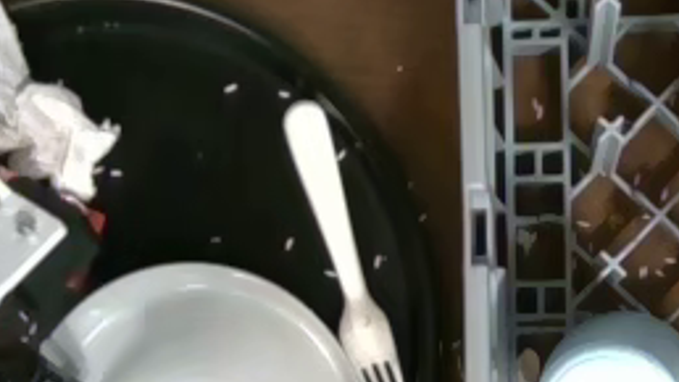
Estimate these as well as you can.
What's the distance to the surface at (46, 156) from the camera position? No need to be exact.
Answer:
48 cm.
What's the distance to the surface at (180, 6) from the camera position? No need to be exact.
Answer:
47 cm.
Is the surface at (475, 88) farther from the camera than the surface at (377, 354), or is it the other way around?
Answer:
The surface at (377, 354).
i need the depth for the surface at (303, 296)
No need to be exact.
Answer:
44 cm.
